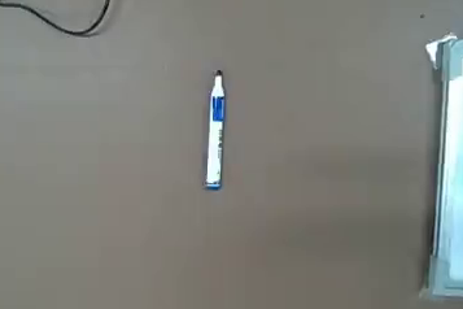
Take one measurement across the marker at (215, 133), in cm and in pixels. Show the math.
Real span ≈ 13.6 cm
Edges: (213, 189), (219, 71)
Span in the image = √((219 − 213)² + (189 − 71)²) = 118 px
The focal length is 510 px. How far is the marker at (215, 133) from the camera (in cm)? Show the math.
Depth = focal length × real span / span in the image = 510 × 13.6 / 118 = 58.8 cm
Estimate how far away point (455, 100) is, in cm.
56.7
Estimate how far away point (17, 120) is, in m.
0.592
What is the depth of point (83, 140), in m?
0.593
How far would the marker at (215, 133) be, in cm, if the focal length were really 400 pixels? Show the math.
Depth = focal length × real span / span in the image = 400 × 13.6 / 118 = 46.1 cm
